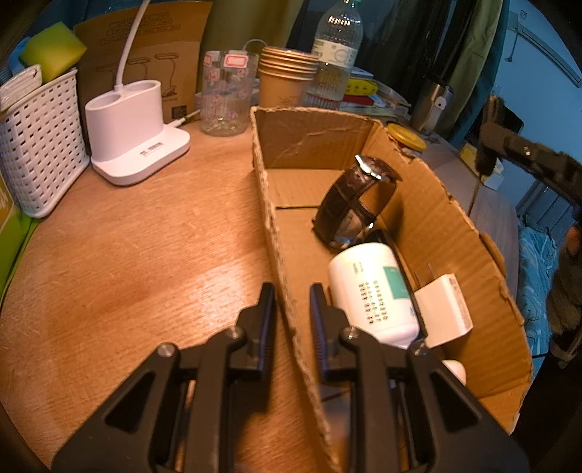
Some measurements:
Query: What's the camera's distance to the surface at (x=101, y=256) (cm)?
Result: 11.8
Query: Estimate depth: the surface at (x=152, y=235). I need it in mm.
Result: 141
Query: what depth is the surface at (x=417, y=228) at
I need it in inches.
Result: 6.3
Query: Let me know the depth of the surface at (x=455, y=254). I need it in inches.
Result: 4.9
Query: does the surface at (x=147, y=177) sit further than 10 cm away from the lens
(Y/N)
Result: Y
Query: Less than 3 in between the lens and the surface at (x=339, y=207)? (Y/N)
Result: N
